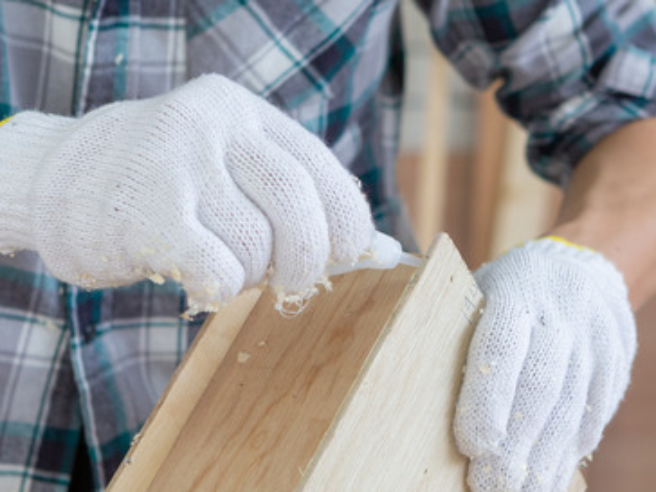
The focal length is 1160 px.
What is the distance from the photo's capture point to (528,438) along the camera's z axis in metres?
0.85

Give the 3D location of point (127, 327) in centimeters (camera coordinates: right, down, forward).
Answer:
(-18, 7, 104)

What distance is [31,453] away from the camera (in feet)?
3.39

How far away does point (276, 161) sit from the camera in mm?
724

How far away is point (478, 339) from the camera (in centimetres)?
84

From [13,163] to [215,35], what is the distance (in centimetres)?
32

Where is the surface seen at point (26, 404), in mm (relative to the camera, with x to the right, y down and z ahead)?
(-260, 137, 1020)

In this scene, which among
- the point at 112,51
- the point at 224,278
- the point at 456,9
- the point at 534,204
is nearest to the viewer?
the point at 224,278

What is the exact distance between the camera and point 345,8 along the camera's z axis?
1.06m

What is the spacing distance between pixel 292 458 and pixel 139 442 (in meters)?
0.11

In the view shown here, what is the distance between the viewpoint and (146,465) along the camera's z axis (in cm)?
82

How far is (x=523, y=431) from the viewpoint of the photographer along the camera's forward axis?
847mm

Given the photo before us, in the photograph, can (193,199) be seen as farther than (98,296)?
No

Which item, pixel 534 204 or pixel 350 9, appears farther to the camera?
pixel 534 204

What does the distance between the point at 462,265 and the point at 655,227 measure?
0.36 m

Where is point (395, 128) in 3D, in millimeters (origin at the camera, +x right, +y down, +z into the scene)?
(72, -125, 1236)

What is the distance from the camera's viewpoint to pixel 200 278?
70 centimetres

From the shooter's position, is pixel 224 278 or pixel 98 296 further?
pixel 98 296

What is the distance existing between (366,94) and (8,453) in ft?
1.54

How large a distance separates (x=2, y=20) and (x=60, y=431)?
14.0 inches

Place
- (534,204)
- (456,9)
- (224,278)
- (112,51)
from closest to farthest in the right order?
(224,278) < (112,51) < (456,9) < (534,204)

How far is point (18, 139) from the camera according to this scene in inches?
29.4

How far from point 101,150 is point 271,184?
0.35 feet
